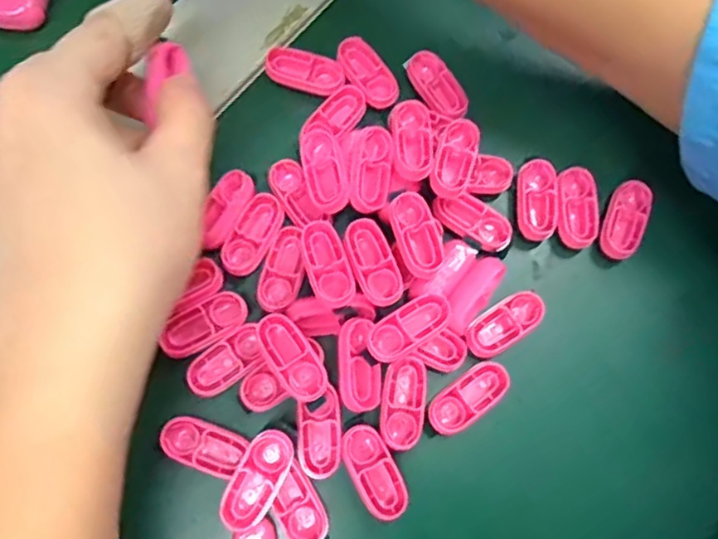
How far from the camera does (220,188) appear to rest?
24.8cm

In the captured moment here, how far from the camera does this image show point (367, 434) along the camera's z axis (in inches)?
9.01

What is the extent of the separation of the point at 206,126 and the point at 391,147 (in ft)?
0.247

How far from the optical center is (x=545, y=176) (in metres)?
0.264

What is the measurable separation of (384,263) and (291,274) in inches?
1.45

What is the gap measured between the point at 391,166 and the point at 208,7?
11.9 centimetres

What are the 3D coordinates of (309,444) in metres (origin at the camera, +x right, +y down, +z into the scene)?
(-0.018, 0.064, 0.227)

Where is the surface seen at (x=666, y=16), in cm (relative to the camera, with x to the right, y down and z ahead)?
(10.6, -8.7, 21.4)

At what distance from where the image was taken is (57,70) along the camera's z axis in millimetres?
179

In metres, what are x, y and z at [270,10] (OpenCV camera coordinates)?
(-0.040, -0.117, 0.282)

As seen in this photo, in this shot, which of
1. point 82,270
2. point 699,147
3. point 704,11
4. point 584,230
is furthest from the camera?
point 584,230

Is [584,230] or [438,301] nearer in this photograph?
[438,301]

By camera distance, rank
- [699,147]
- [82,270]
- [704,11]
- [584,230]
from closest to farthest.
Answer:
[82,270] → [704,11] → [699,147] → [584,230]

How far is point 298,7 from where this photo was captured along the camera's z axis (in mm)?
282

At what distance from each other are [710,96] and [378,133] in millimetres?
119

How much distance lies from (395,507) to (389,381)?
4.5cm

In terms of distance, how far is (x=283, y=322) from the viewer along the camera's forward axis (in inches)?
8.96

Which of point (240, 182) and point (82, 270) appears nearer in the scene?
point (82, 270)

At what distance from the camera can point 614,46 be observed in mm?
228

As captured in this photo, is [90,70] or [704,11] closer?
[90,70]

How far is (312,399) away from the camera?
0.728 ft

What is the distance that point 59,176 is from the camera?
171 millimetres

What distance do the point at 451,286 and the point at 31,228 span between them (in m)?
0.146
